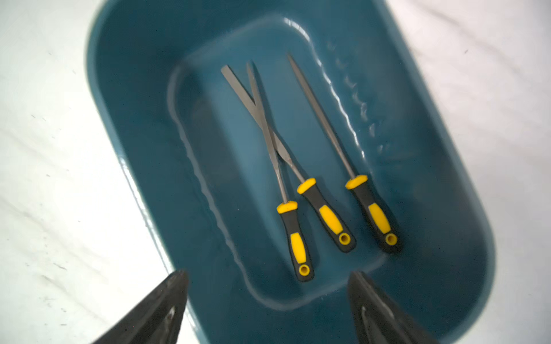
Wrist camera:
Q: In this wrist-cam shot, is the box at (134, 149) on the left or the right side of the fingers?
A: left
Q: How far must the end effector move forward until its tips are level with the box at (134, 149)? Answer in inches.
A: 1.8in
